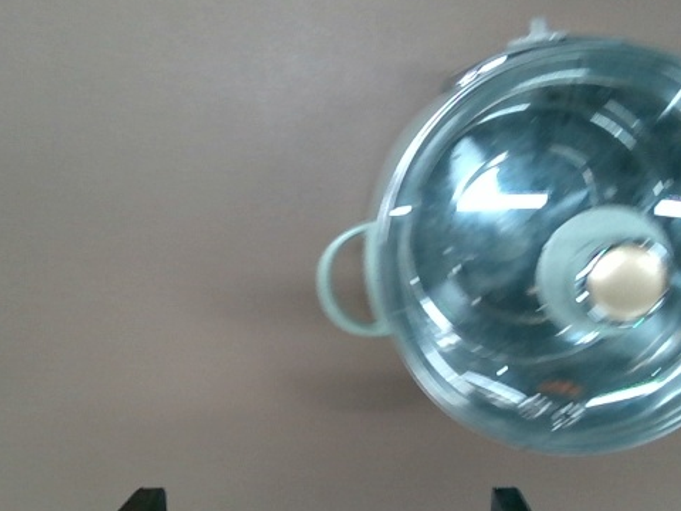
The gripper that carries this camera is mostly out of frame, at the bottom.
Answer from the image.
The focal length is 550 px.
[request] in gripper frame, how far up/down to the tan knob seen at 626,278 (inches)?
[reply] up 2.3
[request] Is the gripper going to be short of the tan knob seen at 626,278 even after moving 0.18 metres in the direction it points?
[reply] Nope
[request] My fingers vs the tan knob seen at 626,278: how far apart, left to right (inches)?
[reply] right 5.3
